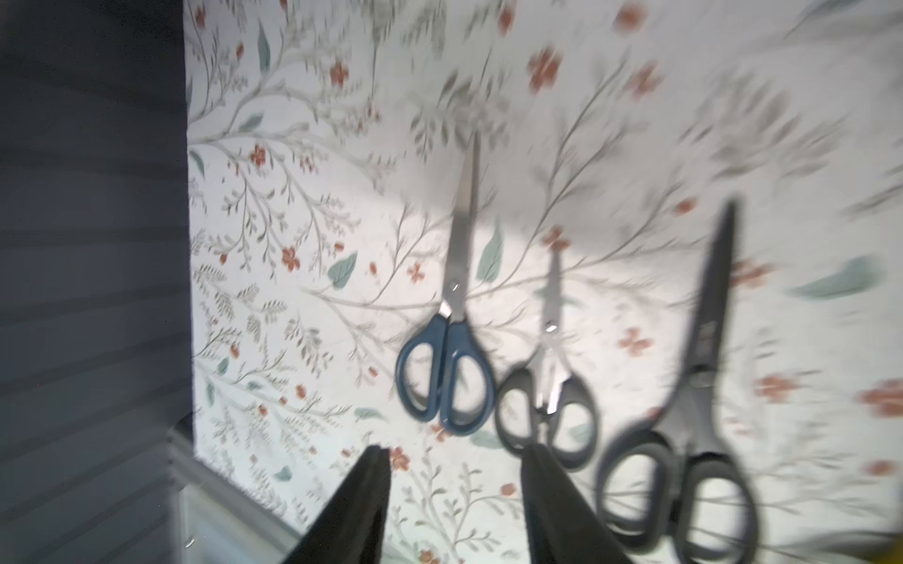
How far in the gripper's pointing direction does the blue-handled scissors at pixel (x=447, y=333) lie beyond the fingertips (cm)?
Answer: 10.1 cm
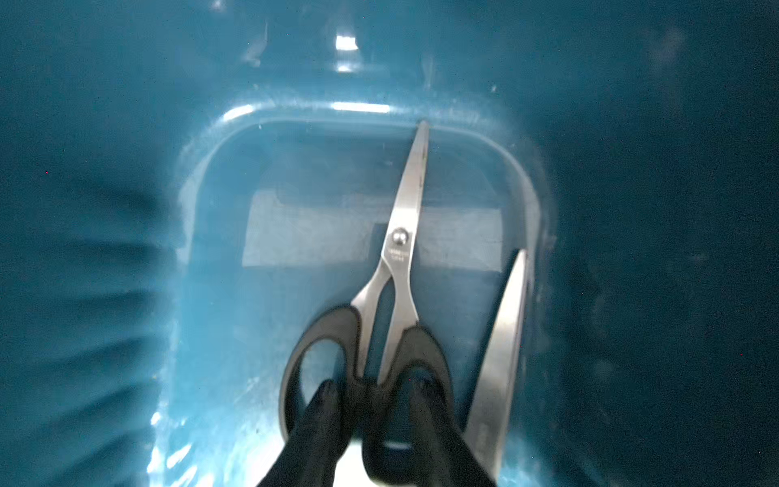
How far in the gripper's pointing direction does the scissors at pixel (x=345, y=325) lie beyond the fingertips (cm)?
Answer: 1.4 cm
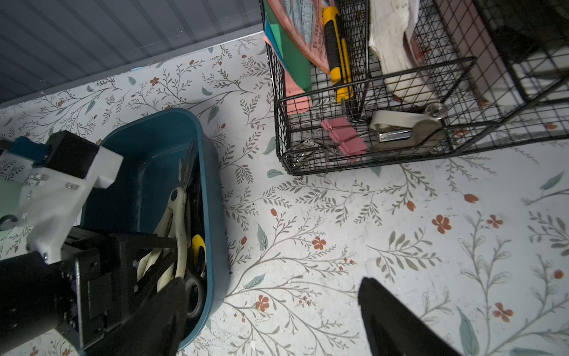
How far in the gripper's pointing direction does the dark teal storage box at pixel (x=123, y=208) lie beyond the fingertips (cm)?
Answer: 17.0 cm
